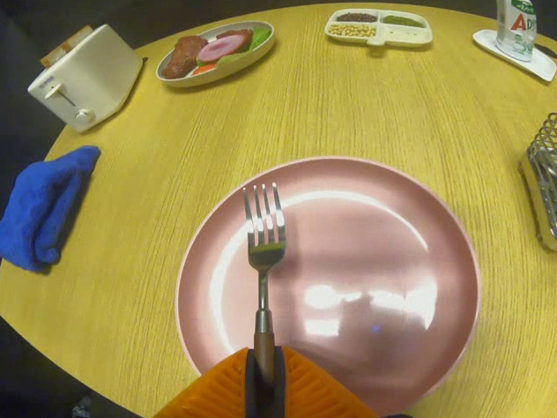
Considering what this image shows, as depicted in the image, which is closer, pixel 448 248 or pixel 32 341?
pixel 448 248

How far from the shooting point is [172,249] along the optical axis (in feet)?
0.797

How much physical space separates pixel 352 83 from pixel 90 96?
38.0 cm

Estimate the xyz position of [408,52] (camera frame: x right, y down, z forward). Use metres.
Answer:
(0.173, -0.244, 0.302)

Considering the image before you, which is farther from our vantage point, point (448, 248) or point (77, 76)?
point (77, 76)

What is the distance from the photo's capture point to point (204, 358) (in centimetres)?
16.2

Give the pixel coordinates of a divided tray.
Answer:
(380, 27)

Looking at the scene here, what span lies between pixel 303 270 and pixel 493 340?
14.9 centimetres

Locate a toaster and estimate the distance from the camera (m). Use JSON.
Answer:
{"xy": [86, 76], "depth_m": 0.323}

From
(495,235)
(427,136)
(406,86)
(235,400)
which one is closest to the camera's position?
(235,400)

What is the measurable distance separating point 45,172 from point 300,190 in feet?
1.101

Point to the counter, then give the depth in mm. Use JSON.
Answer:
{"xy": [331, 113], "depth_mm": 273}

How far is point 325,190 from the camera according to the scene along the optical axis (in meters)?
0.216

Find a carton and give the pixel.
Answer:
(516, 18)

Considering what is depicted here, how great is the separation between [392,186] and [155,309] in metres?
0.220

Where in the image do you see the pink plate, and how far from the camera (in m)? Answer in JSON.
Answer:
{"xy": [400, 210], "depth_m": 0.190}

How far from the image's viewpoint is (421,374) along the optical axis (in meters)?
0.128

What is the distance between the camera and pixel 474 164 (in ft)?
0.660

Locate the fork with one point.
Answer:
[264, 240]

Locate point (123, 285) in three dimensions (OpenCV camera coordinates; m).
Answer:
(-0.148, 0.081, 0.239)

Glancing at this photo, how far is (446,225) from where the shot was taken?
0.164 meters

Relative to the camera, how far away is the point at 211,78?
0.338 m

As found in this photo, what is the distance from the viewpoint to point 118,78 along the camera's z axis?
0.397 meters
